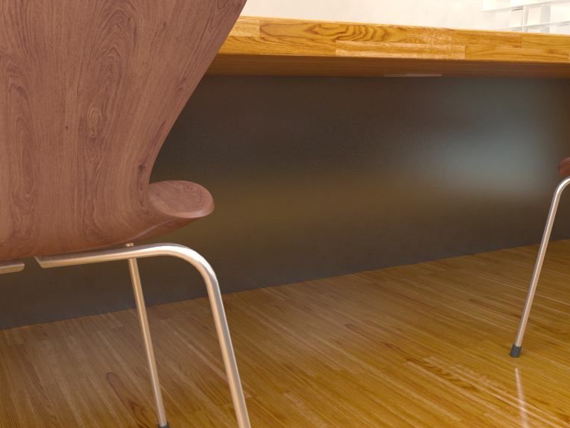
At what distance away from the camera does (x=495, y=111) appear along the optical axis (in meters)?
2.09

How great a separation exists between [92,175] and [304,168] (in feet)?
4.06

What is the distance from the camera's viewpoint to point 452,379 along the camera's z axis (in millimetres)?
1194

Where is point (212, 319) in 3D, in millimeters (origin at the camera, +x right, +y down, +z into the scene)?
(-166, 242, 1519)

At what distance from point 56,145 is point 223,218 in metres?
1.15

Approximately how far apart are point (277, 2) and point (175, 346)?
10.2 meters

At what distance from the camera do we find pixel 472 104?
6.68 ft

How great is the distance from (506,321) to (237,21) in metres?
0.99

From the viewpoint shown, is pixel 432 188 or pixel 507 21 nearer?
pixel 432 188

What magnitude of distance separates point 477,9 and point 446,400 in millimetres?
13096

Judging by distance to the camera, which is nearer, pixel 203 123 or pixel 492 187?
pixel 203 123

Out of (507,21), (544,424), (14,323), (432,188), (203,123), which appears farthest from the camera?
(507,21)

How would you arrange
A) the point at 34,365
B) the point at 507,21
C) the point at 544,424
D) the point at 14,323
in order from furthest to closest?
the point at 507,21, the point at 14,323, the point at 34,365, the point at 544,424

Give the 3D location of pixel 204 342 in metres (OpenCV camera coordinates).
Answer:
(-0.17, 0.27, 1.38)

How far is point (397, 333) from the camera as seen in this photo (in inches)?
56.0

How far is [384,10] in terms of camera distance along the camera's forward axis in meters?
11.9

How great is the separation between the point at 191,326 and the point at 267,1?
394 inches

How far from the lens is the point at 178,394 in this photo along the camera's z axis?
1.14 m

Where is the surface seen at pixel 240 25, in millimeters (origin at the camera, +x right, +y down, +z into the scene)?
(-58, -243, 848)

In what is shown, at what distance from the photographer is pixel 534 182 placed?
7.29 ft

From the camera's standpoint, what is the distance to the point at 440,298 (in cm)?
167

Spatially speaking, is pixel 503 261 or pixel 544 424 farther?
pixel 503 261

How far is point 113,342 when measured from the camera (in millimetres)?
1378
